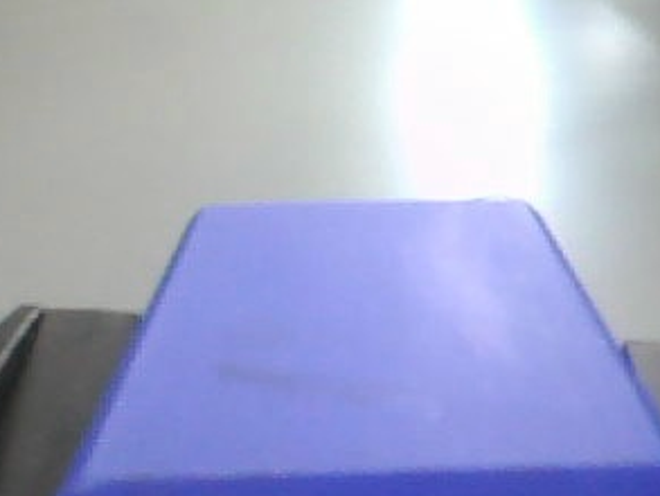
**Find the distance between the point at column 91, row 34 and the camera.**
I'd say 286.6 centimeters.

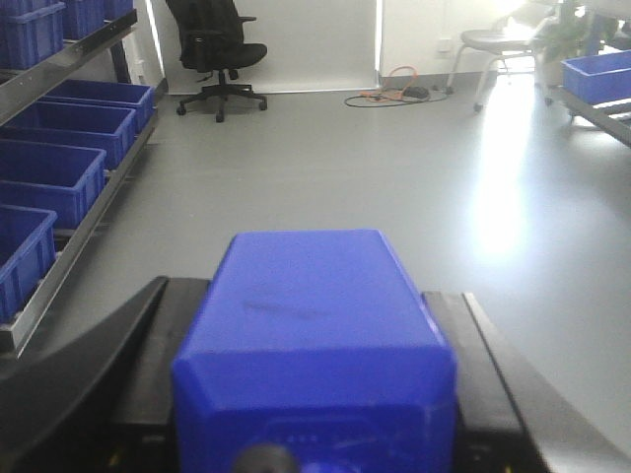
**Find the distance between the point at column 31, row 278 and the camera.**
I'd say 145.4 centimeters.

